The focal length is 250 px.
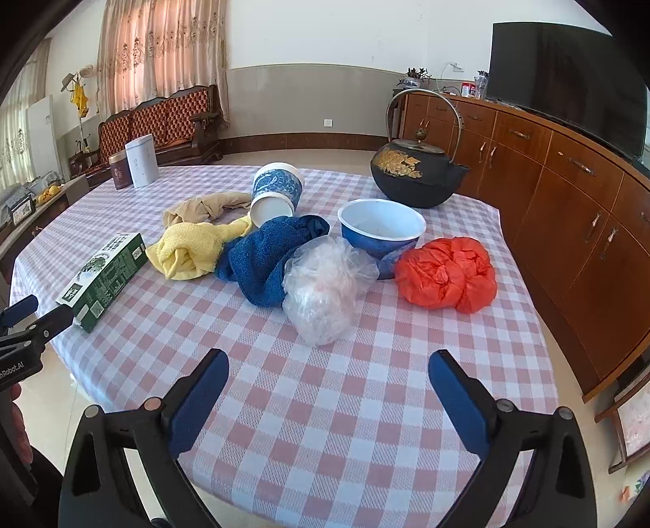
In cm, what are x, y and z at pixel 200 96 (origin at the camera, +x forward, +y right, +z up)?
(170.7, -124.7, 180.5)

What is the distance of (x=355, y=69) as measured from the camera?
1.839m

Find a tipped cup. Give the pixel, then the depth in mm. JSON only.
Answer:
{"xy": [276, 193], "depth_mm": 267}

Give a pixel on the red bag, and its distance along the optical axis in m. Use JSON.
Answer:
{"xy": [447, 274], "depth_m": 0.188}

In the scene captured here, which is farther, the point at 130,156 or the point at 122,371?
the point at 130,156

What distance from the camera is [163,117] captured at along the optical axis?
5.654ft

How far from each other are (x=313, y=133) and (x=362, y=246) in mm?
2590

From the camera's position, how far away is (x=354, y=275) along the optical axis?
18.2cm

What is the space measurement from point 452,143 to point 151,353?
1731 millimetres

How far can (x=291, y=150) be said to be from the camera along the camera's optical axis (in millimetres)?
2395

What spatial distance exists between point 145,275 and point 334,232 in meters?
0.237

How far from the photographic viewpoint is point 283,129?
2.244 m

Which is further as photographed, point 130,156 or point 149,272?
point 130,156

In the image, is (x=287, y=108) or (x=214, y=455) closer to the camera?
(x=214, y=455)

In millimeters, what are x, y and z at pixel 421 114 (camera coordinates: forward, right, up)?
(1535, 733, 1296)

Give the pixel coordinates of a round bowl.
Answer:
(382, 232)

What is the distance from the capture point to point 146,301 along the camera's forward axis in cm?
20.3

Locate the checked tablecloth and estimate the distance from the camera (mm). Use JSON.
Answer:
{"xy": [325, 406], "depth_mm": 146}

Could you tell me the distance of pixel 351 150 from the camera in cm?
246.1

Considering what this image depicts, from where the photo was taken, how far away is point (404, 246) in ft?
0.689

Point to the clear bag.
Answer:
(325,288)

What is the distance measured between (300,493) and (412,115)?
229.7 cm
